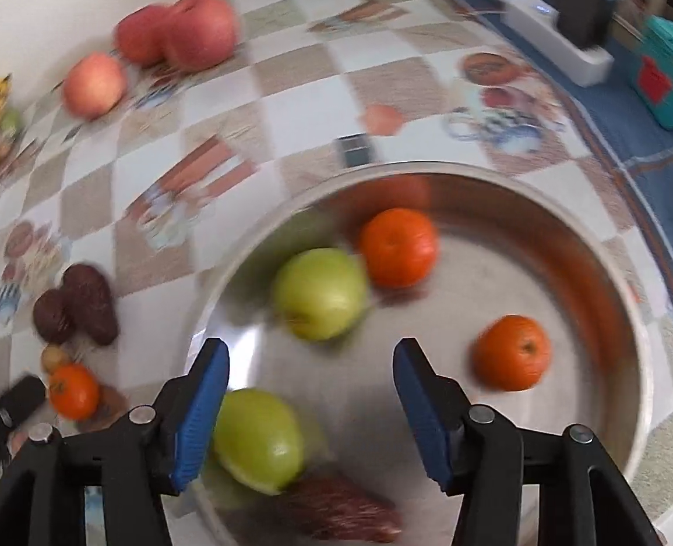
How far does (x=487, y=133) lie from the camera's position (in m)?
0.21

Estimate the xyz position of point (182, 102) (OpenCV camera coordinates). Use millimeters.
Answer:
(-129, -144, 258)

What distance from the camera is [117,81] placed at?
0.27 meters

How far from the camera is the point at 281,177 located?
218mm

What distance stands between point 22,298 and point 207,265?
0.19 m

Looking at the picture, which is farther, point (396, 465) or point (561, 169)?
point (561, 169)

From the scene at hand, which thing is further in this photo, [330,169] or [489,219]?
[330,169]

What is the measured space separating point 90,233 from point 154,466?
23.2 centimetres

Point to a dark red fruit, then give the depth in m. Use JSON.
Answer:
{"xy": [344, 509], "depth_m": 0.128}

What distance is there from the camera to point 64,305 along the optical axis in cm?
18.2

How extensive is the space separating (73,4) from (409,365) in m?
0.53

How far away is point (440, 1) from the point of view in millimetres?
286

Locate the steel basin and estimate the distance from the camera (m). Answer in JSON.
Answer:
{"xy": [574, 282], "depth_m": 0.159}

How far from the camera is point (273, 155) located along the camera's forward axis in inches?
8.79

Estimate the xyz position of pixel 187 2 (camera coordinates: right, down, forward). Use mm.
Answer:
(-130, -244, 232)

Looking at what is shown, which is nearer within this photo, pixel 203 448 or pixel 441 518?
pixel 203 448

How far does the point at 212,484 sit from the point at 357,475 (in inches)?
2.71

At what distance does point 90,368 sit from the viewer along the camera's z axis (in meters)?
0.19

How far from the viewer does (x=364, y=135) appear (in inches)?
8.72
